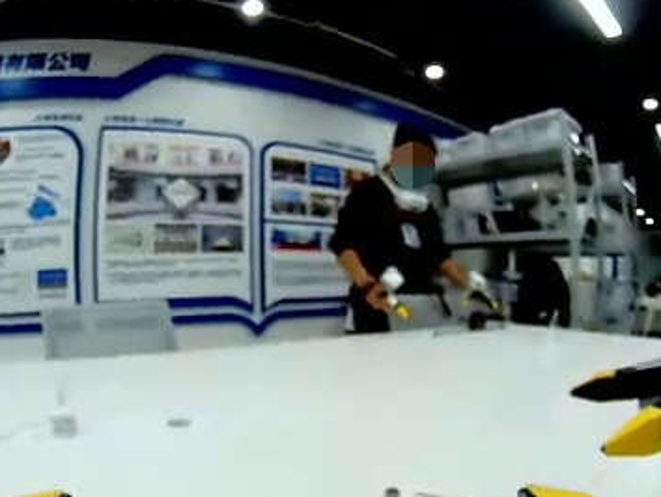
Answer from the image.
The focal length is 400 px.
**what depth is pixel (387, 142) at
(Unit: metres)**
Roughly 3.148 metres.

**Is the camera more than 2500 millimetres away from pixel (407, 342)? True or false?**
false

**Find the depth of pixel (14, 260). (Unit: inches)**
Somewhere near 64.6 inches.

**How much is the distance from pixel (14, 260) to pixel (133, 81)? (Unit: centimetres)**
127.7 centimetres

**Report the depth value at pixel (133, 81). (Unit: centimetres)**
Around 208.5 centimetres.

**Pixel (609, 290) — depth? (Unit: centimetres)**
About 246.4 centimetres from the camera.

